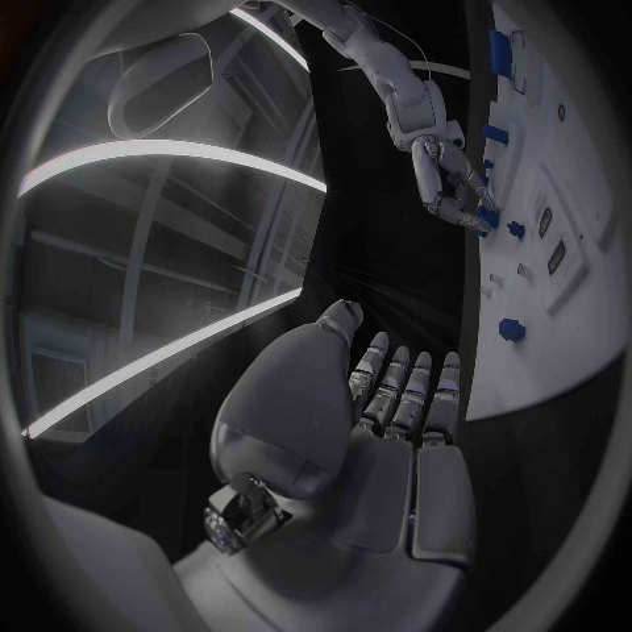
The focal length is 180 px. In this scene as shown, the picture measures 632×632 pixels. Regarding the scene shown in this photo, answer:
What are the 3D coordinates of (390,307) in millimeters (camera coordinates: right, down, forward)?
(496, -54, 1214)

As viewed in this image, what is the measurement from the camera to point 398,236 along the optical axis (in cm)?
127.5

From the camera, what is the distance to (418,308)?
3.722ft

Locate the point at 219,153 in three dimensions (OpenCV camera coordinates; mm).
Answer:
(-842, -1101, 1139)

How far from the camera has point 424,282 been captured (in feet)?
3.766

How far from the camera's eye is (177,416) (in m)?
0.508

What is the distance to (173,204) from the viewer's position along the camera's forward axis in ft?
4.495

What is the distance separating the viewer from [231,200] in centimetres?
195.2

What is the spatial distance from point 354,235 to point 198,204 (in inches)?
69.70

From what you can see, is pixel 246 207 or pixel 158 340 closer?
pixel 158 340

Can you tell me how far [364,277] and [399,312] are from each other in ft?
1.142

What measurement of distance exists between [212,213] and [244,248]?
1.799 feet

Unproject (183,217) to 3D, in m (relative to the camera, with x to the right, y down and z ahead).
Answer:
(-1.456, -0.851, 1.500)

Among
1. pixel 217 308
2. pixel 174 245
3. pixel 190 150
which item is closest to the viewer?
pixel 190 150

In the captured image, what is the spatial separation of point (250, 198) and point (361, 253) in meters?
1.719

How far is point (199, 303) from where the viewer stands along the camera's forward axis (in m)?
1.882

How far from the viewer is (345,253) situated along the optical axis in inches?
57.32

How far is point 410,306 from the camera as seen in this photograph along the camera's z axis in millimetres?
1162

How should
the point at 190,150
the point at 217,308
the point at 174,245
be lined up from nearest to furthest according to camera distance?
the point at 190,150
the point at 174,245
the point at 217,308

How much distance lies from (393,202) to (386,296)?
65.4cm

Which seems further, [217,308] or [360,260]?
[217,308]

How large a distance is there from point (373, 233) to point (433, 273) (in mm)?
541

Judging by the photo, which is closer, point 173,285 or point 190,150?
point 190,150
